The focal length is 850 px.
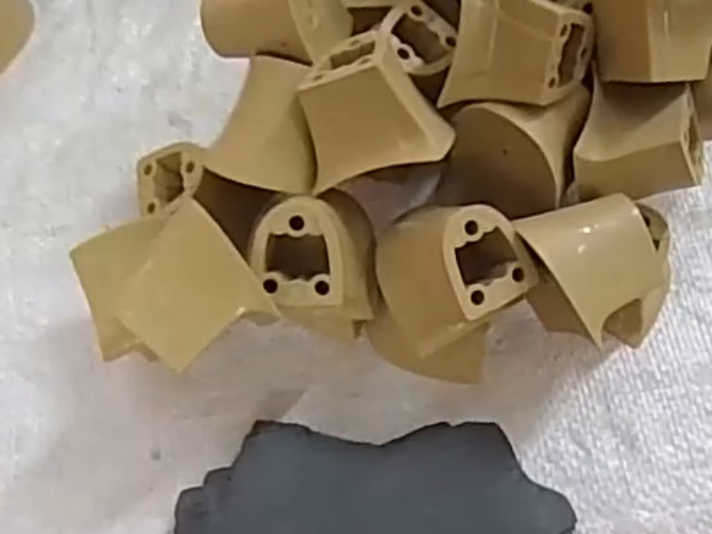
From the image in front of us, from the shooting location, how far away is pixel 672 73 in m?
0.263

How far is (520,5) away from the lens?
9.93 inches

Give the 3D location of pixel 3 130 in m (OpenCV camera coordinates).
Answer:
(-0.140, -0.054, 0.361)

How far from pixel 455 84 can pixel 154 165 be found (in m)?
0.115

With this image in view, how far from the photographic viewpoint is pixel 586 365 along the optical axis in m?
0.310

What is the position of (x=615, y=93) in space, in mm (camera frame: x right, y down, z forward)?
(88, -58, 282)

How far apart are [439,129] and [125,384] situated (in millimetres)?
145

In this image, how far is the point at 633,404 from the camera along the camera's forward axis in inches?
11.90

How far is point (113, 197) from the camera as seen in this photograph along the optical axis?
1.139ft

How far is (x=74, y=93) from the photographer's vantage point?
36.7 cm

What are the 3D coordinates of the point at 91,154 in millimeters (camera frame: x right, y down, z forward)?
(-105, -45, 357)

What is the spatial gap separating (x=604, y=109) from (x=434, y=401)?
11.7 centimetres

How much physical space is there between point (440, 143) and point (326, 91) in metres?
0.038

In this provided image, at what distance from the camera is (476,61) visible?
26.3cm

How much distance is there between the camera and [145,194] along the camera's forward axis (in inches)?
12.24

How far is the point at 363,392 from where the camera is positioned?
310 millimetres
